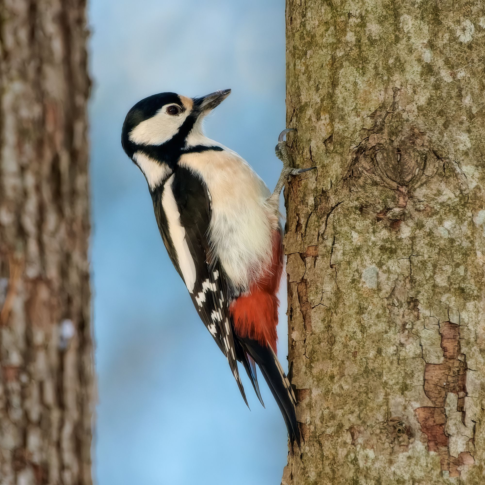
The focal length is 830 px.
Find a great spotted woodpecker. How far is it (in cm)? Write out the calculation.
Pixel: (215, 232)
Opposite edges: (165, 94), (298, 443)
Apparent span = sqrt((298 - 165)^2 + (443 - 94)^2) = 373 px
Actual span ≈ 20.5 cm
Depth = focal length * actual span / apparent span = 830 * 20.5 / 373 = 45.6 cm
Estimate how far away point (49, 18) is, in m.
0.269
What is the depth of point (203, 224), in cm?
45.5
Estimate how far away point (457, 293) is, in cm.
33.1
